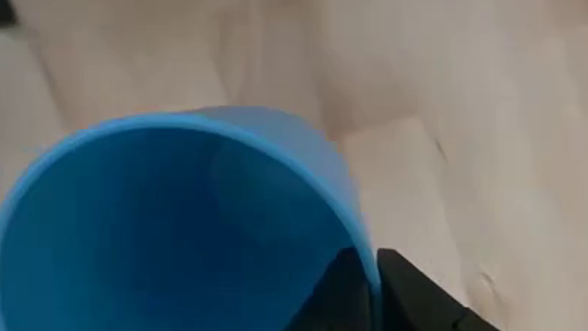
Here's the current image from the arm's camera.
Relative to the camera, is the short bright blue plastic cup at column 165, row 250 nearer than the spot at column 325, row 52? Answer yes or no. Yes.
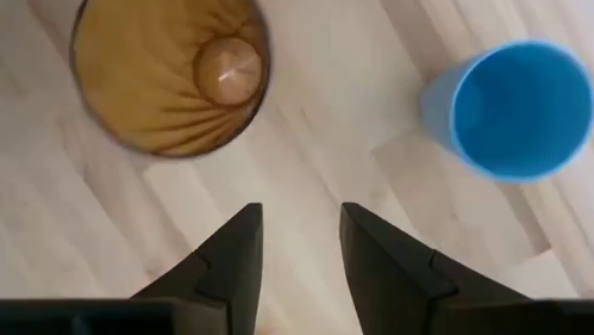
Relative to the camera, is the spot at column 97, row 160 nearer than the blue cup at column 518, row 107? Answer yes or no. No.
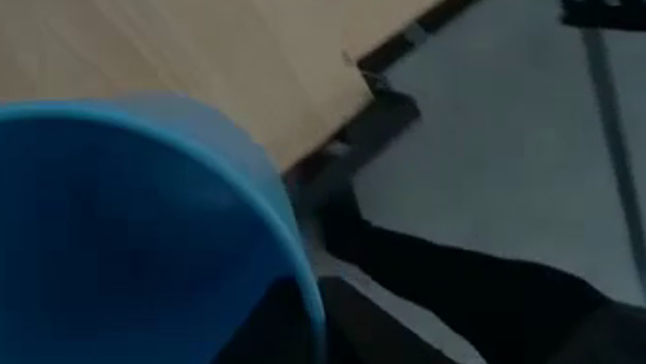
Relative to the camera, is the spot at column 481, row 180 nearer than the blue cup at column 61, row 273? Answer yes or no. No.
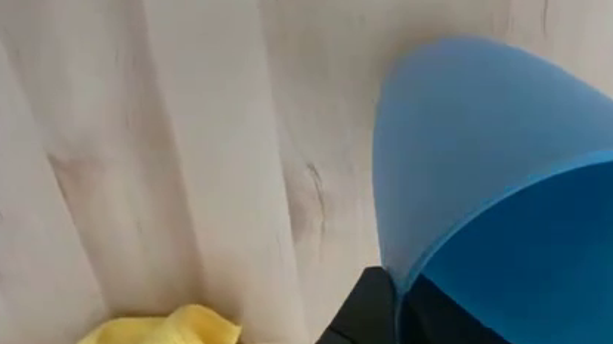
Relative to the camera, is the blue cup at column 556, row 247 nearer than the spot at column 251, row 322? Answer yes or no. Yes.
